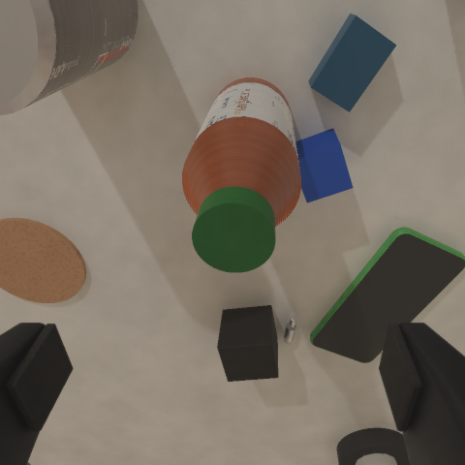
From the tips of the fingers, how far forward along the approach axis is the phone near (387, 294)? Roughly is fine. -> About 190 millimeters along the axis.
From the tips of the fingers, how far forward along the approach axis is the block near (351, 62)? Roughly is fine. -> About 176 millimeters along the axis.
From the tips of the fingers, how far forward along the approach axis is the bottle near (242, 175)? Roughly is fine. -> About 72 millimeters along the axis.
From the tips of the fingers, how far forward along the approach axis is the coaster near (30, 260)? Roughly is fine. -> About 197 millimeters along the axis.
